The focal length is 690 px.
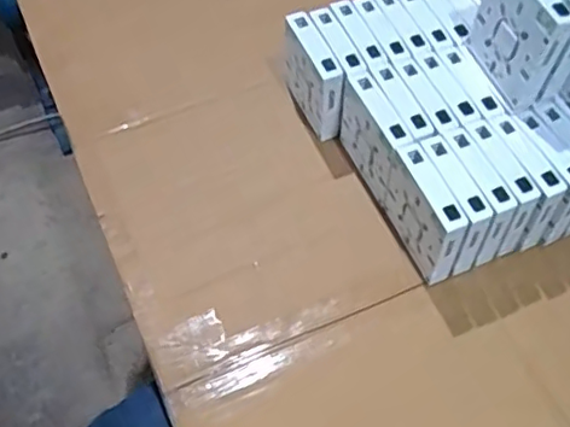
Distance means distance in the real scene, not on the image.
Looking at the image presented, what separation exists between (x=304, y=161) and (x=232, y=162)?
70 millimetres

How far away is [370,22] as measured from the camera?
0.624 meters

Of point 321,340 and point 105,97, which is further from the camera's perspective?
point 105,97

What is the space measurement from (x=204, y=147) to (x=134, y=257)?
0.445 ft

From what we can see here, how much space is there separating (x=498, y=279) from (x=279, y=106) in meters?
0.278

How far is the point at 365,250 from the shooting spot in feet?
1.944

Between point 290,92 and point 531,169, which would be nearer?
point 531,169

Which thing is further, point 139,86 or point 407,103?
point 139,86

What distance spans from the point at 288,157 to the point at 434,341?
0.229m

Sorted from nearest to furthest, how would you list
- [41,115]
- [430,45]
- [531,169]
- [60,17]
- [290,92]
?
[531,169], [430,45], [290,92], [60,17], [41,115]

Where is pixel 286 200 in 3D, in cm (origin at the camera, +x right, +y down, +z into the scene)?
(0.2, -1.2, 64.2)

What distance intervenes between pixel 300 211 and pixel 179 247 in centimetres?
11.3

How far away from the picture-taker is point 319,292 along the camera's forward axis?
57.4cm

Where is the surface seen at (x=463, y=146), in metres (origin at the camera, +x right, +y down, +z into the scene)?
(0.143, -0.054, 0.548)

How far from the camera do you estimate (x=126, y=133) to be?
67.7cm

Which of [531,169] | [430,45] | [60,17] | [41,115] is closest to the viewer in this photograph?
[531,169]

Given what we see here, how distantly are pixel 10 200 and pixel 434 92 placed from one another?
1.200 meters

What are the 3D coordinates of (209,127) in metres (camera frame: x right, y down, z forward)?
(-0.075, -0.086, 0.688)

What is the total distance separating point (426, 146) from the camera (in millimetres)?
549

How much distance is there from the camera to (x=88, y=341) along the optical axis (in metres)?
1.327

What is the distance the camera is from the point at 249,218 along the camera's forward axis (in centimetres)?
63.4

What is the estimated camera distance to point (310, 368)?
0.540 m

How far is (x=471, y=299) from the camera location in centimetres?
55.8
